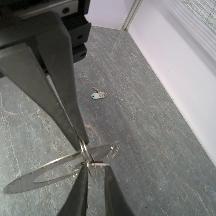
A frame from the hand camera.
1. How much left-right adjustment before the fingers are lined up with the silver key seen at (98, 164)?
0.004 metres right.
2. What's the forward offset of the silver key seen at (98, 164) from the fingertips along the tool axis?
Approx. 0.008 metres.
